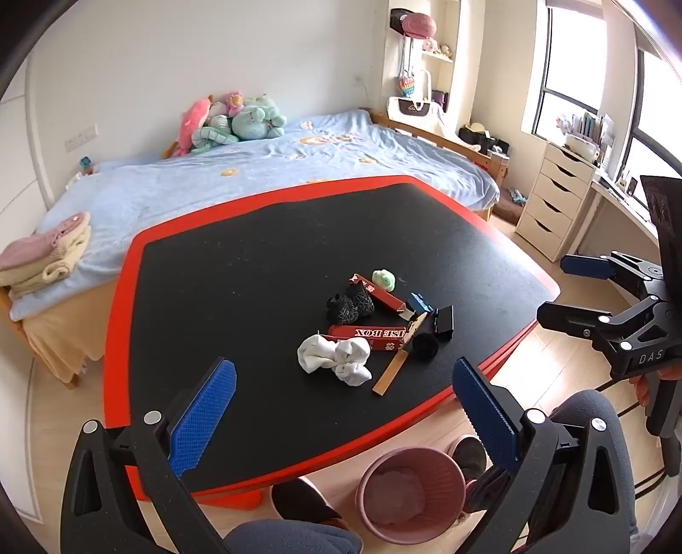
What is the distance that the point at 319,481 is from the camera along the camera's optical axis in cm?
52.8

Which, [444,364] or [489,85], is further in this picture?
[489,85]

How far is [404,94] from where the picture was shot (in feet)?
4.474

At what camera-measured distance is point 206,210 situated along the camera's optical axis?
491mm

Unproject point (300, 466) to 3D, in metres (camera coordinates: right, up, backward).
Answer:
(-0.039, -0.156, -0.190)

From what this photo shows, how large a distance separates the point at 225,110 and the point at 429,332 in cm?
148.7

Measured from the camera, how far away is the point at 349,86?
1379mm

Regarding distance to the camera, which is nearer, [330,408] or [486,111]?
[330,408]

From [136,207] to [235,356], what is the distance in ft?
2.563

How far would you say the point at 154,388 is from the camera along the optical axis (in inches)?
8.71

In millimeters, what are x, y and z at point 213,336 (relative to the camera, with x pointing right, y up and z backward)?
(-155, -56, -281)

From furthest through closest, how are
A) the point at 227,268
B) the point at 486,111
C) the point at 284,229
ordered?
the point at 486,111, the point at 284,229, the point at 227,268

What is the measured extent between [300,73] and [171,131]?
858 mm

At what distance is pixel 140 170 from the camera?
86.8 cm

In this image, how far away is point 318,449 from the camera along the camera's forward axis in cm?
20.2

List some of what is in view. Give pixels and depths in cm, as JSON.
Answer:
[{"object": "wooden strip", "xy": [390, 374], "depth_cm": 25.7}, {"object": "pink bin", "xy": [411, 494], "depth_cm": 47.6}, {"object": "bed", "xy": [255, 171], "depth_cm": 82.2}, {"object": "black ball", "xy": [425, 344], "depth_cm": 27.0}, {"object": "black table", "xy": [255, 264], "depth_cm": 37.3}, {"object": "green wad", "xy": [383, 279], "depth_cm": 33.8}]

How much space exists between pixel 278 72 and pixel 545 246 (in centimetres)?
195.7

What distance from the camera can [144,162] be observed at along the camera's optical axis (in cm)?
102.2
